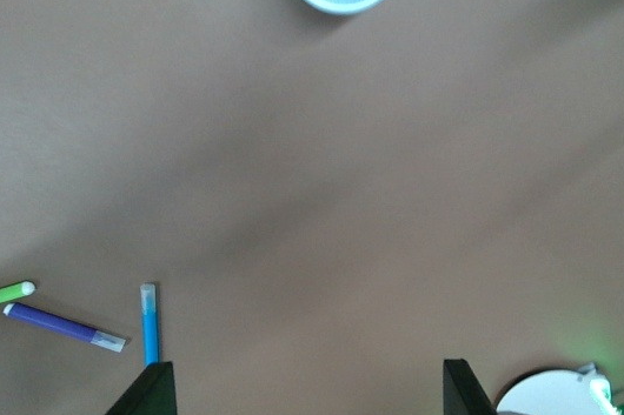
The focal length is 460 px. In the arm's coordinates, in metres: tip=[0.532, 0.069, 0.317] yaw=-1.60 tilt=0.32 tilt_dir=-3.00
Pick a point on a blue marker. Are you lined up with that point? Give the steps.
Blue marker: at (148, 325)
Going straight down, the gripper lands at: (306, 126)
Offset right in the picture ~ -0.191 m
Offset up in the picture ~ -0.230 m
Picture right, in the arm's axes = (cos(yaw), sin(yaw)) = (cos(-1.60), sin(-1.60)) = (-0.029, -1.000)
Picture up, in the arm's axes = (-sin(yaw), cos(yaw)) = (1.000, -0.029)
Move = offset right * picture right + offset up * picture up = -0.191 * (-0.029, -1.000) + (-0.230) * (1.000, -0.029) = (-0.224, 0.198) m
Target = tip + move = (0.532, 0.069) + (-0.224, 0.198) = (0.308, 0.267) m
Distance to move = sqrt((-0.224)**2 + 0.198**2) = 0.299 m
Lined up (within 0.02 m)? 0.299 >= 0.02, so no
